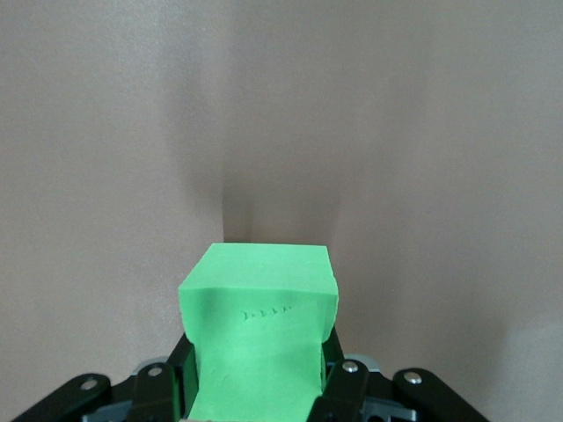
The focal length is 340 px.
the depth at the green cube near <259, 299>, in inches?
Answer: 5.0
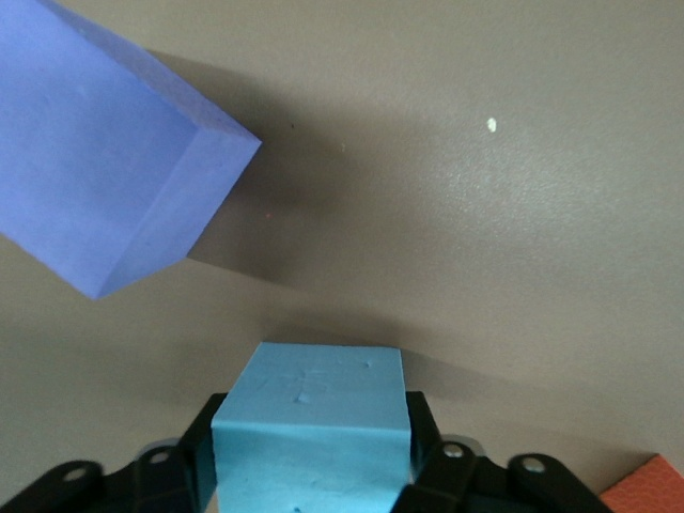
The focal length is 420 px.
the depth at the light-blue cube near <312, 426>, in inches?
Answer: 4.8
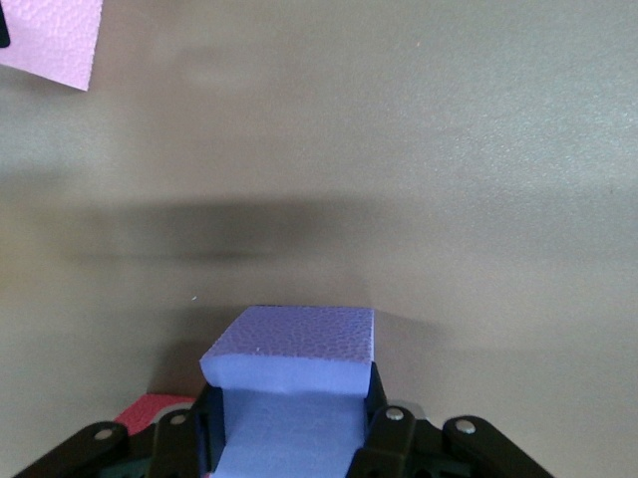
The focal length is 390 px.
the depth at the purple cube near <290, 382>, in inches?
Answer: 5.2
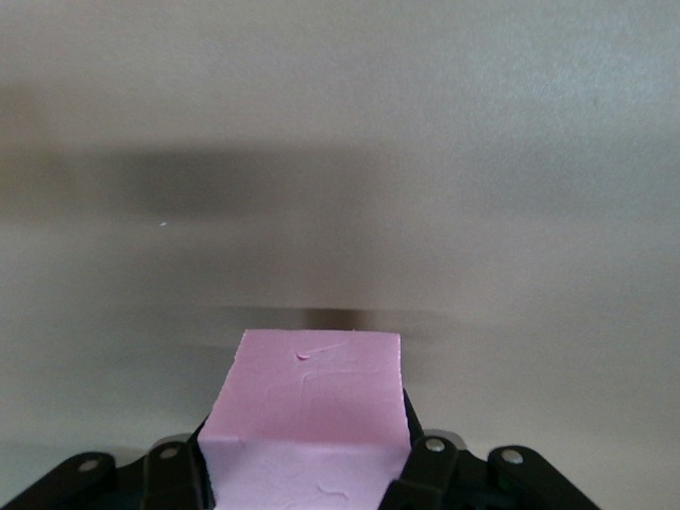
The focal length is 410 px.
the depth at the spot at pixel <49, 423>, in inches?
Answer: 9.6
